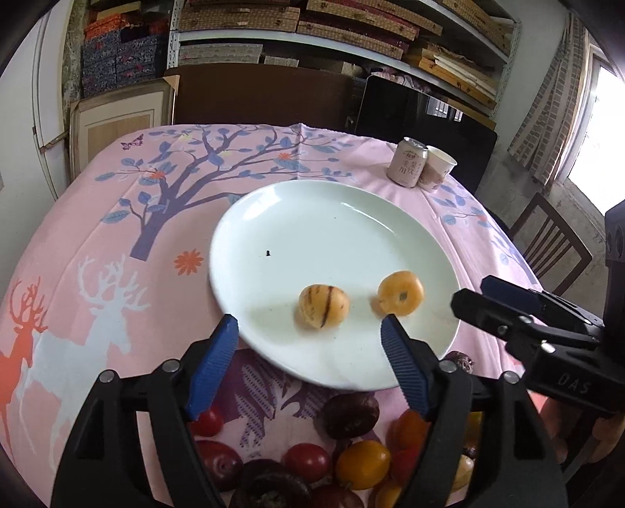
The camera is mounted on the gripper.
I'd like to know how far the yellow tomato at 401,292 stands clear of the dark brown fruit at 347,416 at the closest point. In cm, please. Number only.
9.3
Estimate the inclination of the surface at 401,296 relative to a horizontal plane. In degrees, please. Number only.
50
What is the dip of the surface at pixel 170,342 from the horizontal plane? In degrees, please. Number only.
0
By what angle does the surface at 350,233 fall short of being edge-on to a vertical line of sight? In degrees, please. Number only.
87
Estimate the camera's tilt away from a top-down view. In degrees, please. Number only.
45
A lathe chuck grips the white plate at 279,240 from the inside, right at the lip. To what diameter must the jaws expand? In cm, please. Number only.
24.6
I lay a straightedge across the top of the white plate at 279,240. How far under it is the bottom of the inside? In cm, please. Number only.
3.2
